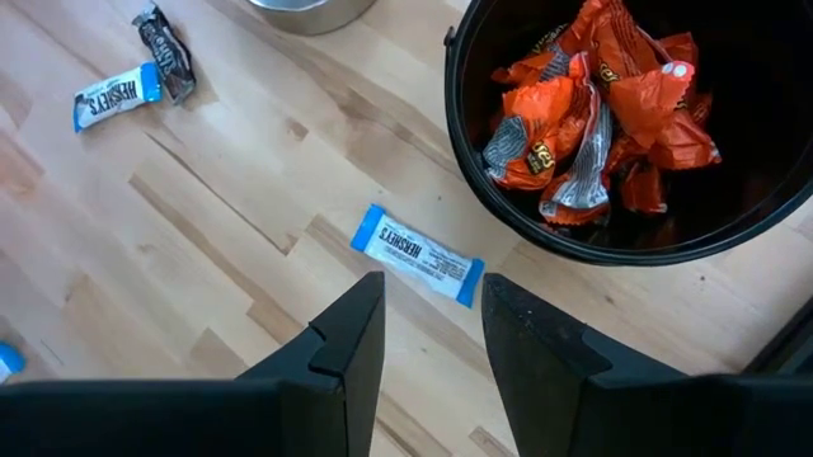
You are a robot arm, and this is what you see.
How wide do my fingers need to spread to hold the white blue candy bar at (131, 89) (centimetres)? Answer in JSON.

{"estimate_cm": 2.8}

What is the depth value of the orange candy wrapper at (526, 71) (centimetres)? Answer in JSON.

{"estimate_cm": 20.9}

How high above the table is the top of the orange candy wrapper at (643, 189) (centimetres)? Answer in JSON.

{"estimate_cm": 5.2}

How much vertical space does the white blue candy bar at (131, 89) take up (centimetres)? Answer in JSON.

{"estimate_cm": 1.5}

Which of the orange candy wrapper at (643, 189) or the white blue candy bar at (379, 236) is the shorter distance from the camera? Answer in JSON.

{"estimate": "orange candy wrapper"}

